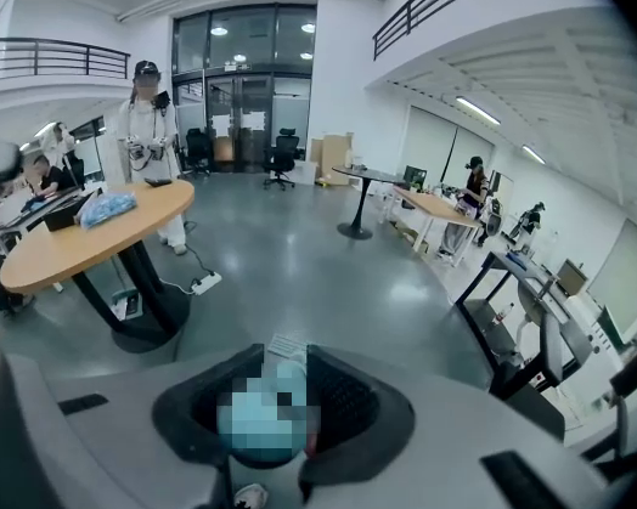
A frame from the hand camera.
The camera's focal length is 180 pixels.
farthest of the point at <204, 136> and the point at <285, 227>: point at <204, 136>
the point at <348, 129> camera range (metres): 3.73
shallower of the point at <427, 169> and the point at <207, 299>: point at <207, 299>
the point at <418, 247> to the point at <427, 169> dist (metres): 3.81
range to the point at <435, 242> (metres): 3.17
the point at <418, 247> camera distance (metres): 2.29
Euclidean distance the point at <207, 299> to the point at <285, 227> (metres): 1.23
